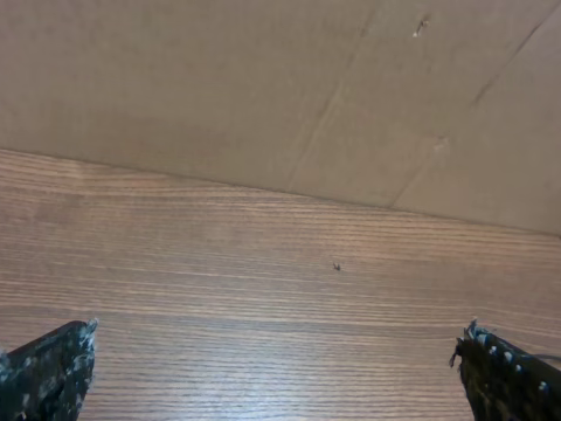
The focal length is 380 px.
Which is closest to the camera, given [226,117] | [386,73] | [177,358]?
[177,358]

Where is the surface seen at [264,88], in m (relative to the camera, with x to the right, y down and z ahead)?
(-0.015, -0.115, 0.358)

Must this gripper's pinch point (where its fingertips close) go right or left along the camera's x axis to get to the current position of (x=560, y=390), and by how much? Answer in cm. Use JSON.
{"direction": "right", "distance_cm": 4.9}

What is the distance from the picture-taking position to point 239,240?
0.412m

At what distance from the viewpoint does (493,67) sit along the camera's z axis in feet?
1.148

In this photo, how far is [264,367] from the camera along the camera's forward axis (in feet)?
1.114

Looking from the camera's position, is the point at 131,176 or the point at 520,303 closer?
the point at 131,176

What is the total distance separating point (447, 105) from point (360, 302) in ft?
0.732

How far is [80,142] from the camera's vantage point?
39.7 cm

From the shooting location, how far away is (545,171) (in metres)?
0.465

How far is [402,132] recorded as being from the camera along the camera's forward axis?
408 mm

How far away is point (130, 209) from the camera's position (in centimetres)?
39.6

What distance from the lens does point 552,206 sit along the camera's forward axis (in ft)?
1.711

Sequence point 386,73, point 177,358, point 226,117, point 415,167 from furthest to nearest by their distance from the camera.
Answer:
point 415,167, point 226,117, point 386,73, point 177,358

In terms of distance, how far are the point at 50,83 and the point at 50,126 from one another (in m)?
0.053

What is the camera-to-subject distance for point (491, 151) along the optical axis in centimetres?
43.6

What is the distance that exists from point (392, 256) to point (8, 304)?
39.0cm

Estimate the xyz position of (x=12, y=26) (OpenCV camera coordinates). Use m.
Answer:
(-0.215, -0.148, 0.303)

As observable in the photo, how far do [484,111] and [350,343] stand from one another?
275mm

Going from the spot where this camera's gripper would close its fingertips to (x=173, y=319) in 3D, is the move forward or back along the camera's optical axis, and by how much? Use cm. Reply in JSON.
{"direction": "forward", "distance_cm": 24.7}

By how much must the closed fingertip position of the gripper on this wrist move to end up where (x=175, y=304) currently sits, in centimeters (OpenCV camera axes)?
(-9.6, 5.3, 25.6)

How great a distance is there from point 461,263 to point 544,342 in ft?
0.420

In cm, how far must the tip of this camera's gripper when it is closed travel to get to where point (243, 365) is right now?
26.4

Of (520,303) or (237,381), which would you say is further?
(520,303)

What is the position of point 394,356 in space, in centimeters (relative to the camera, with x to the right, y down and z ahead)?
(11.6, 14.8, 38.3)

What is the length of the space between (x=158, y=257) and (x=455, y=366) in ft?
1.072
